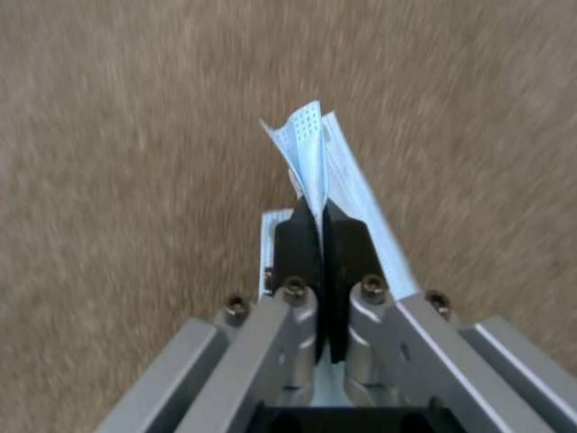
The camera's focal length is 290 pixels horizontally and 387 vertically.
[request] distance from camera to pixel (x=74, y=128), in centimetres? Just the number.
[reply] 17.3
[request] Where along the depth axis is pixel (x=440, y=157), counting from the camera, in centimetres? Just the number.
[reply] 16.3
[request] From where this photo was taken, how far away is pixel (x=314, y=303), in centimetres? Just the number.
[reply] 9.3
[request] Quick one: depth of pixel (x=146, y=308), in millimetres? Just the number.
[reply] 148
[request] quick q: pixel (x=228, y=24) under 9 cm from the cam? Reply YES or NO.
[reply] NO
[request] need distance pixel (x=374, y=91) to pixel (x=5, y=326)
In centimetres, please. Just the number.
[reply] 22.1
